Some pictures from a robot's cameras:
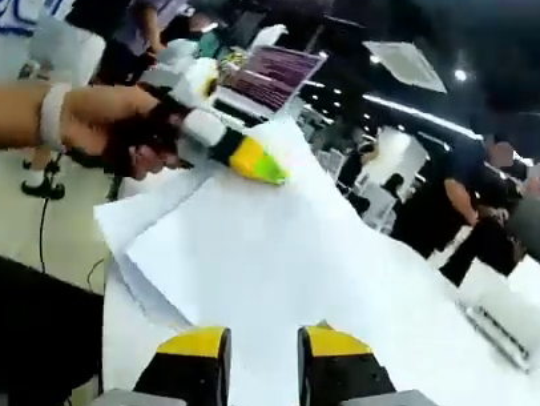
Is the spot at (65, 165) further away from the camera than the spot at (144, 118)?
Yes
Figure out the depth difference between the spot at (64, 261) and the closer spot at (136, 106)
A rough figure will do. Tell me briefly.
79 centimeters.
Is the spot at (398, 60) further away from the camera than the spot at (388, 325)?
Yes
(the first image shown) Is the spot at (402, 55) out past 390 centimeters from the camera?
No
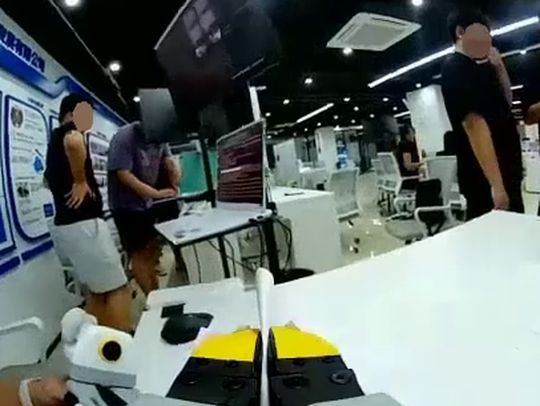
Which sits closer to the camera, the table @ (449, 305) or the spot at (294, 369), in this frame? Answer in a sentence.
Pretty sure it's the spot at (294, 369).
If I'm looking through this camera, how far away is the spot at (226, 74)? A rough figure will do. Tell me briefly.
Roughly 72 centimeters.
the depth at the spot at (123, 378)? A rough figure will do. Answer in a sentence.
That's 22 centimeters.
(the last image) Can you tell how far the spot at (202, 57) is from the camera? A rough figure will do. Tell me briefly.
Estimated at 76 centimeters.
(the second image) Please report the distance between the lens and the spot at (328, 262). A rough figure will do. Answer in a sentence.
I'd estimate 210 centimeters.
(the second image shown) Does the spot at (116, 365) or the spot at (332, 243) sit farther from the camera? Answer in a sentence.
The spot at (332, 243), it's more distant.
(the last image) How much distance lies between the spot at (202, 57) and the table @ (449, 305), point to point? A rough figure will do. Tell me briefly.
89 centimeters or so.
